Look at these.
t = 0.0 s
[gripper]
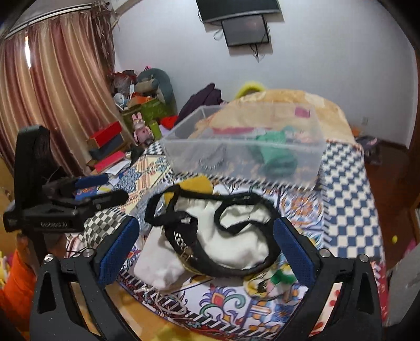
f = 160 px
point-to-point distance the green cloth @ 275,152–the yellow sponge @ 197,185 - 4.3 in
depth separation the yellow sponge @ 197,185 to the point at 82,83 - 39.7 in
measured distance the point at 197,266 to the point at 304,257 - 3.6 in
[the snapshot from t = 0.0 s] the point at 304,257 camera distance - 2.4 in
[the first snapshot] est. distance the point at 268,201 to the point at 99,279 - 6.5 in
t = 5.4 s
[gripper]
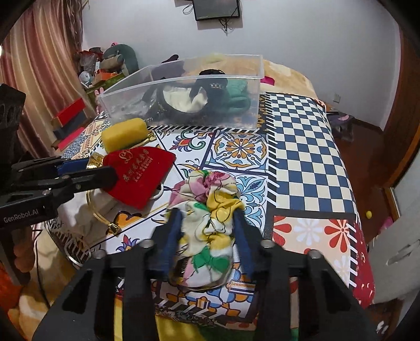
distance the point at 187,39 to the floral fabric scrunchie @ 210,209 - 67.0 in
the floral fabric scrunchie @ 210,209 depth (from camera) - 4.4 in
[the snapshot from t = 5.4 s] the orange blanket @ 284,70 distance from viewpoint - 24.7 in
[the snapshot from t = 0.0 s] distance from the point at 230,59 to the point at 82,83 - 64.6 in
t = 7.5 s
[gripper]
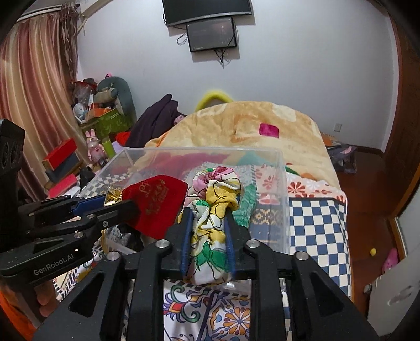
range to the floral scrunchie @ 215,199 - 4.5 in
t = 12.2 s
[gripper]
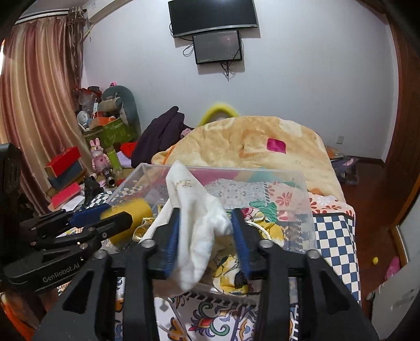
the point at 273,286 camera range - 1.9 in
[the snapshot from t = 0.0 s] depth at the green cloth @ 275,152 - 7.4 in
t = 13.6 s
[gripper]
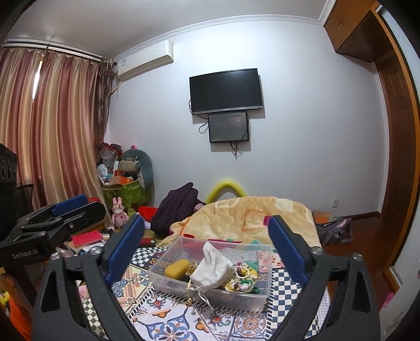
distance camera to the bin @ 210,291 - 9.7 in
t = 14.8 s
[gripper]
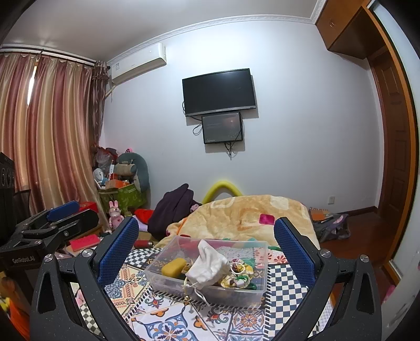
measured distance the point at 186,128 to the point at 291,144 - 44.1 in
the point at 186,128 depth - 67.6 in
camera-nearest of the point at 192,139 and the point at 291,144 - The point at 291,144
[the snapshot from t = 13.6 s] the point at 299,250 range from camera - 3.0 in
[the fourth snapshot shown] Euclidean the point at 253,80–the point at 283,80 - 10.8 in
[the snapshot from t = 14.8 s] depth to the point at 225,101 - 58.5 in
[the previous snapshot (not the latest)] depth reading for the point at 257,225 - 30.4 in
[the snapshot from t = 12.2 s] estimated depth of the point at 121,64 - 51.4 in
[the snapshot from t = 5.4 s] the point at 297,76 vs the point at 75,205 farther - The point at 297,76
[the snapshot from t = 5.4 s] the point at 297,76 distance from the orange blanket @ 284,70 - 2.9 in
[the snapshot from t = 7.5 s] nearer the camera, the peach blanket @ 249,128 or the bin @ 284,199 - The bin
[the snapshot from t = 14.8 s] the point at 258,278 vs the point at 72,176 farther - The point at 72,176
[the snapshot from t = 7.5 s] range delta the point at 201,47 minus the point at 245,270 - 38.5 in
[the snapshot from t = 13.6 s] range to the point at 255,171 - 63.5 in
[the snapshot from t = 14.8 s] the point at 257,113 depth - 58.9 in
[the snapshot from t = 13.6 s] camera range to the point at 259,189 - 64.5 in
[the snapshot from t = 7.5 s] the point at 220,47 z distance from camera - 40.1 in
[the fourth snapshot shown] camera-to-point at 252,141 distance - 25.9 in
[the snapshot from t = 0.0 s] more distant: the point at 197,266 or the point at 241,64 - The point at 241,64
